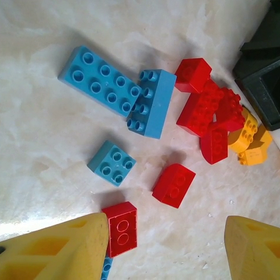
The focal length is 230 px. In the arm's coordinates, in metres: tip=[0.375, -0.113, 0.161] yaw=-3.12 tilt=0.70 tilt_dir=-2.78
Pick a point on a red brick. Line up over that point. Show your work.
Red brick: pixel (120, 228)
Where the gripper would land: (65, 149)
Error right in the picture ≈ 0.041 m
Error up in the picture ≈ -0.088 m
Picture right, in the arm's axes = (cos(yaw), sin(yaw)) = (cos(-3.12), sin(-3.12)) = (-1.000, -0.022)
Picture up, in the arm's axes = (-sin(yaw), cos(yaw)) = (0.022, -1.000)
Move = error right × picture right + error up × picture up = 0.041 × (-1.000, -0.022) + (-0.088) × (0.022, -1.000) = (-0.043, 0.087) m
Target = tip + move = (0.375, -0.113) + (-0.043, 0.087) = (0.332, -0.026) m
Length of the move = √((-0.043)² + 0.087²) = 0.097 m
Lined up already (within 0.02 m)? 0.097 ≥ 0.02, so no
